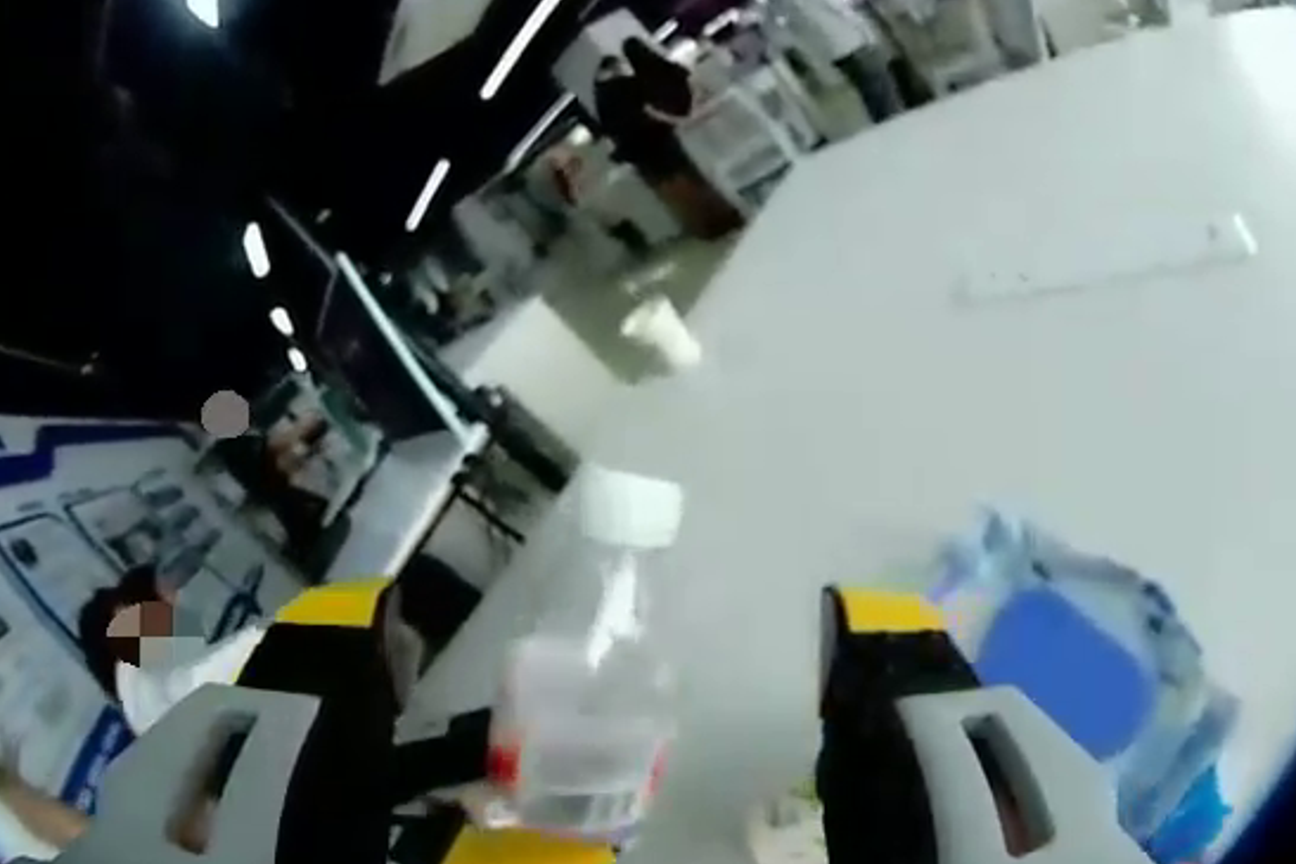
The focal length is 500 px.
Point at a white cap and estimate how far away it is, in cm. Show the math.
Position in the image: (633, 512)
Edge pixels: (620, 545), (634, 473)
Apparent size = √((634 − 620)² + (545 − 473)²) = 73 px
Physical size ≈ 1.9 cm
Distance = focal length × physical size ÷ apparent size = 500 × 1.9 ÷ 73 = 13.0 cm
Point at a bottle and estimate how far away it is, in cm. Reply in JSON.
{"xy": [581, 737], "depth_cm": 10.9}
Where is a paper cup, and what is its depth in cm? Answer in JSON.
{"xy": [655, 323], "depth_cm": 63.6}
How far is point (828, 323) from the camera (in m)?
0.493
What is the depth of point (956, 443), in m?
0.275
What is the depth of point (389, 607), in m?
0.094
